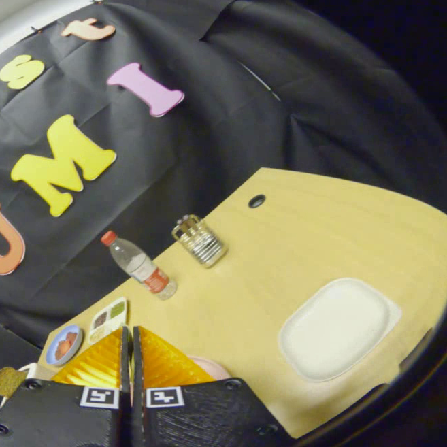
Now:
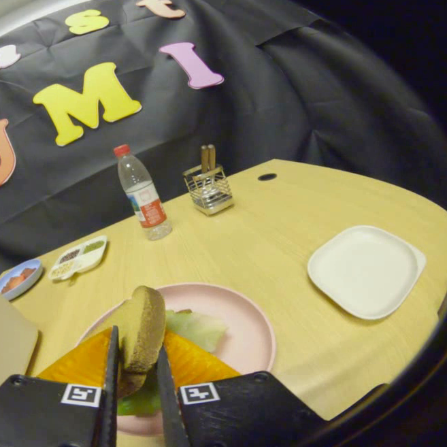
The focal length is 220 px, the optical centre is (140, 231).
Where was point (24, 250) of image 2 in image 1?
[60, 311]
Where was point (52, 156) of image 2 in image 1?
[53, 227]
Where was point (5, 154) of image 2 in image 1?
[10, 235]
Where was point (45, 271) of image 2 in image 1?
[85, 335]
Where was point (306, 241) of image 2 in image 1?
[292, 296]
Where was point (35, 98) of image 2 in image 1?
[12, 175]
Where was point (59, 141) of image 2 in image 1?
[53, 212]
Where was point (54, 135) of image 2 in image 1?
[47, 208]
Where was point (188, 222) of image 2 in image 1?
[190, 276]
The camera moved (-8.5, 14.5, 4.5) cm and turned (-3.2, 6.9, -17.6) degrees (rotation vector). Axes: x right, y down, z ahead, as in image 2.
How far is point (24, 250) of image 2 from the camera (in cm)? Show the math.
Same point in image 1: (60, 311)
Lens distortion: too large to triangulate
Estimated depth ≈ 85.1 cm
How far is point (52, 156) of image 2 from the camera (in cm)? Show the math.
Same point in image 1: (53, 227)
Lens distortion: too large to triangulate
Estimated depth ≈ 75.3 cm
